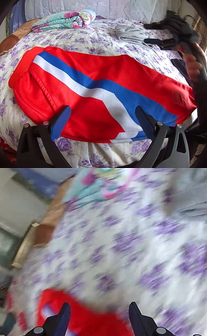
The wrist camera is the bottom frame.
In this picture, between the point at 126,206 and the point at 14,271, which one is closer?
the point at 126,206

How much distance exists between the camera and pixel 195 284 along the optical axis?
0.475 ft

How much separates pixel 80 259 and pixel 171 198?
28.6 cm

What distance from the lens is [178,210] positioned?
0.640ft

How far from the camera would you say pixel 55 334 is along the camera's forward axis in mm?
68

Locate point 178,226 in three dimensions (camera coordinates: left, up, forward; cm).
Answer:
(-13.4, 5.0, 20.8)

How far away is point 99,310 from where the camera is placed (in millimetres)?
241

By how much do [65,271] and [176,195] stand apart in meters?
0.363

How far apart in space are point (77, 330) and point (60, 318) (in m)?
0.178

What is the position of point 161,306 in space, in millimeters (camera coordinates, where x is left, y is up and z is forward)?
(-85, -75, 165)

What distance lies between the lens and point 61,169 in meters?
0.877

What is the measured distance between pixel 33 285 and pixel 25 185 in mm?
1501

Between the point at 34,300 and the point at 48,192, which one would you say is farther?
the point at 48,192

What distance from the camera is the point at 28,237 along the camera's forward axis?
147.0 centimetres

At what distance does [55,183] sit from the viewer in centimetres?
118.8

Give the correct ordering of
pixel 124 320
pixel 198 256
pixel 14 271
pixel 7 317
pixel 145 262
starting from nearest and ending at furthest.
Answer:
pixel 198 256 → pixel 124 320 → pixel 145 262 → pixel 7 317 → pixel 14 271

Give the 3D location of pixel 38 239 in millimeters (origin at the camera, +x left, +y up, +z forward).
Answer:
(442, 96, 828)

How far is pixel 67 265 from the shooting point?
0.419 metres

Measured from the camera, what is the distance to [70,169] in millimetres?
860

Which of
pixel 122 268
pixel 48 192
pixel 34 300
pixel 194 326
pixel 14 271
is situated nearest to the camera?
pixel 194 326

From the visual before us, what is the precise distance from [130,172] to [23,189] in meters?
1.638

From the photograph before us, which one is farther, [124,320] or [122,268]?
[122,268]

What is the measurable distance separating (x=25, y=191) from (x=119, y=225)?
1.708 metres
